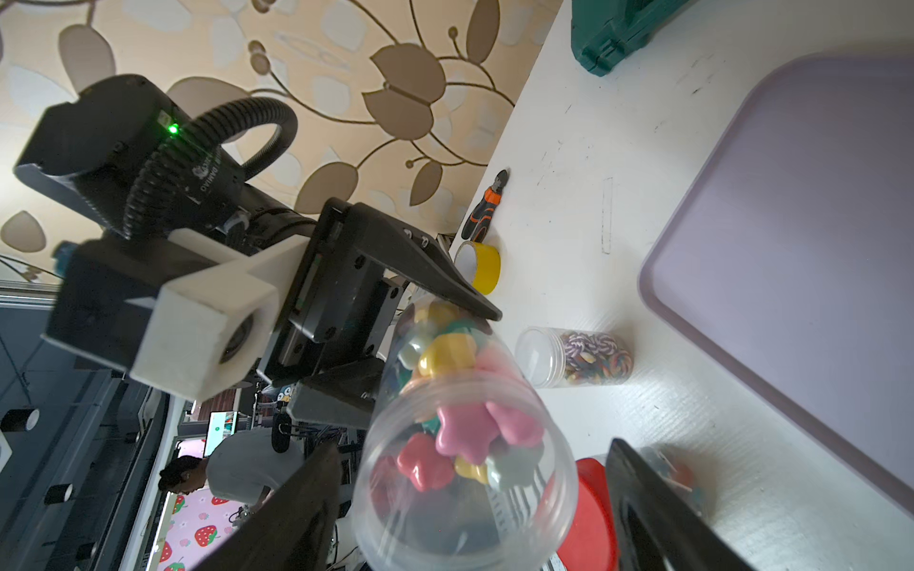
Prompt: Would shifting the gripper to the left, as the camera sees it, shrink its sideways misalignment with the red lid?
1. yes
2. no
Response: 2

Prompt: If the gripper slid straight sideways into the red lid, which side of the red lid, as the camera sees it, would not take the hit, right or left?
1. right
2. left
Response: 1

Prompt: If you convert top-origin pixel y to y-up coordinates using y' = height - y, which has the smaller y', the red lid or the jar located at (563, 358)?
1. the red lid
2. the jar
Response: 1

